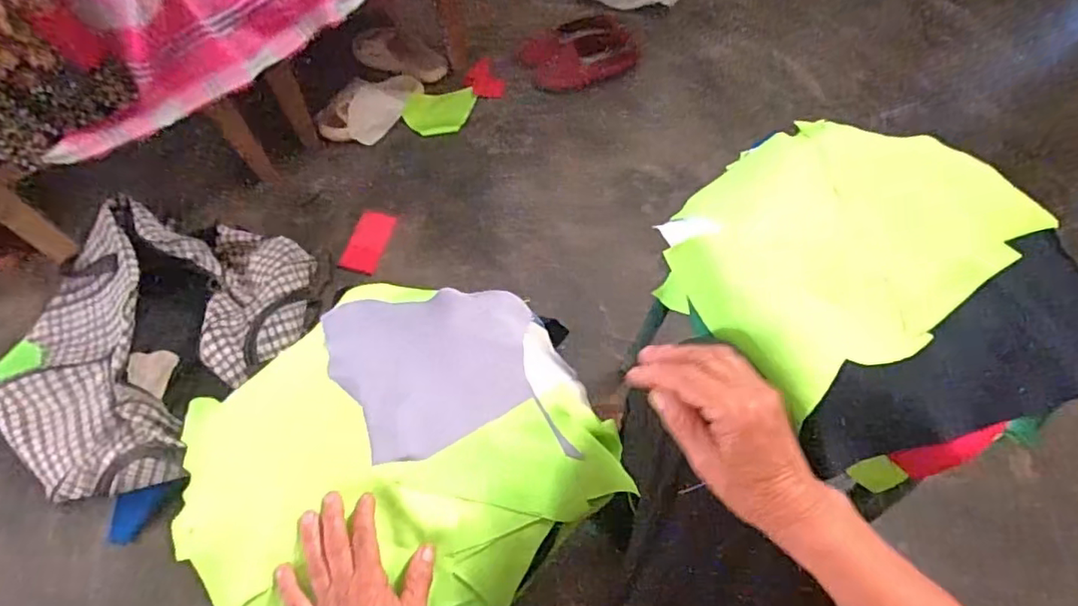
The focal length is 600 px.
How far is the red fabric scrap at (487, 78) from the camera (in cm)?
129.5
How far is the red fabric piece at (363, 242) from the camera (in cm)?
115.6
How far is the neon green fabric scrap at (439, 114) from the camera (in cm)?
125.7
